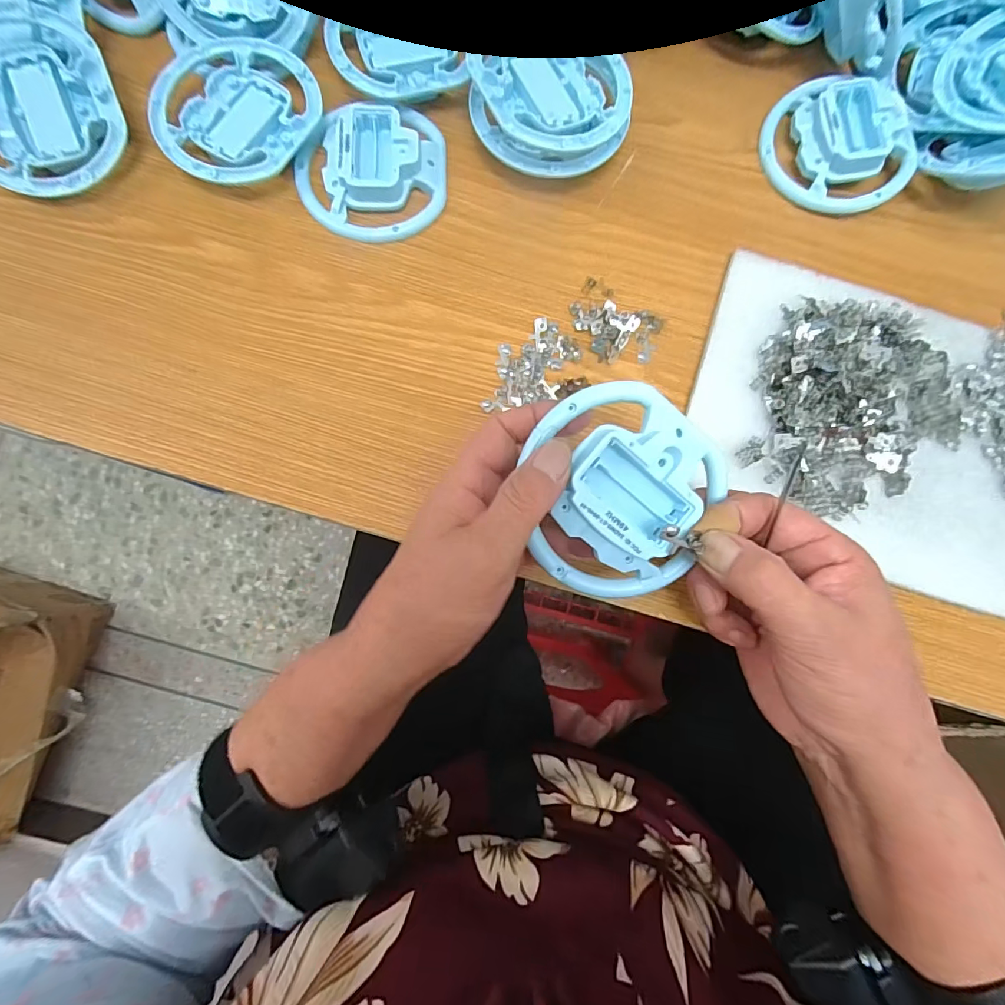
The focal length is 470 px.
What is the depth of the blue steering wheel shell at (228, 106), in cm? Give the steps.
Opposite edges: (146, 112), (323, 112)
Actual size ≈ 11.7 cm
Size in the image = 323 - 146 = 177 px
Depth = focal length * actual size / size in the image = 470 * 11.7 / 177 = 31.1 cm
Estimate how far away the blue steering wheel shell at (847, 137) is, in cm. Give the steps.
Opposite edges: (757, 149), (917, 150)
Actual size ≈ 11.2 cm
Size in the image = sqrt((917 - 757)^2 + (150 - 149)^2) = 160 px
Depth = focal length * actual size / size in the image = 470 * 11.2 / 160 = 32.9 cm
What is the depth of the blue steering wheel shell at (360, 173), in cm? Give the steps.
Opposite edges: (292, 171), (447, 171)
Actual size ≈ 10.2 cm
Size in the image = 447 - 292 = 155 px
Depth = focal length * actual size / size in the image = 470 * 10.2 / 155 = 30.9 cm
